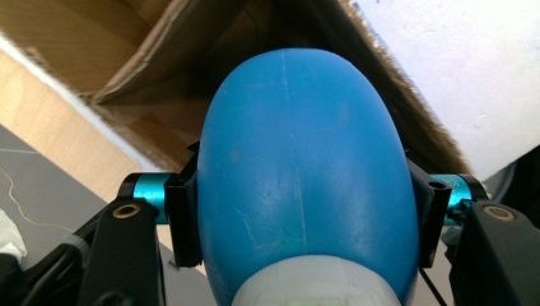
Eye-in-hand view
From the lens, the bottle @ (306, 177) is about 7 centimeters away.
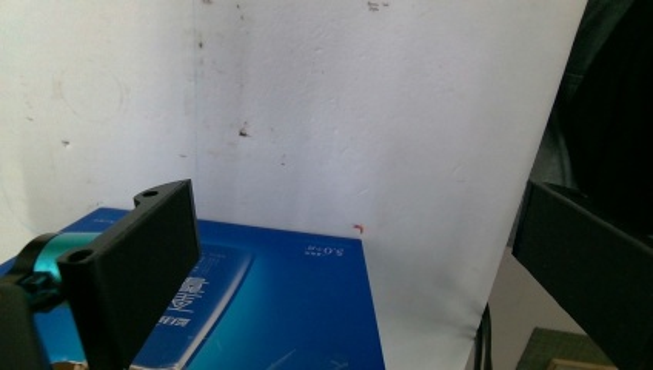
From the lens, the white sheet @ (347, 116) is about 28 centimeters away.
